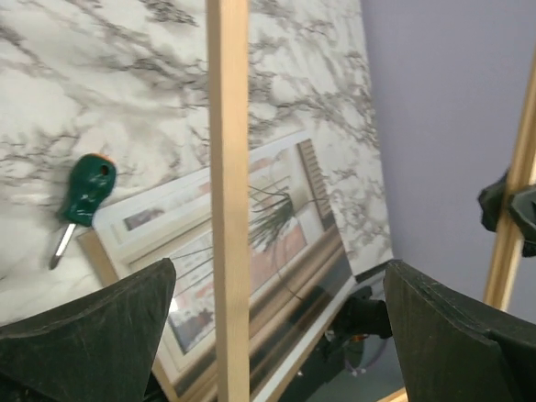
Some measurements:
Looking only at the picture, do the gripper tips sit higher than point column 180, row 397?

Yes

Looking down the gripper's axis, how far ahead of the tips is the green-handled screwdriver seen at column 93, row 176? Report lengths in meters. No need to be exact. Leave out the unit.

0.13

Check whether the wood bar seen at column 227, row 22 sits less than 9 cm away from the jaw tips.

No

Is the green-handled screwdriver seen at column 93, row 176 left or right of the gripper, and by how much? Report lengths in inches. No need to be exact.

left 6

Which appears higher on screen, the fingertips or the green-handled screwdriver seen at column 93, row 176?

The green-handled screwdriver seen at column 93, row 176

